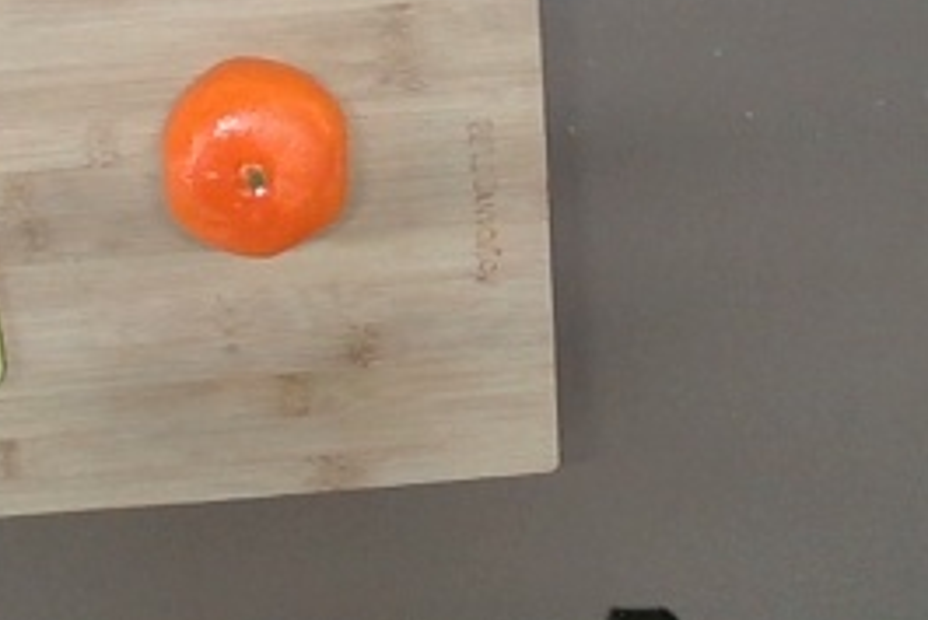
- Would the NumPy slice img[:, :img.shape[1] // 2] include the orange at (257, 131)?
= yes
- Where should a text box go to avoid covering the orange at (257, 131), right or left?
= right
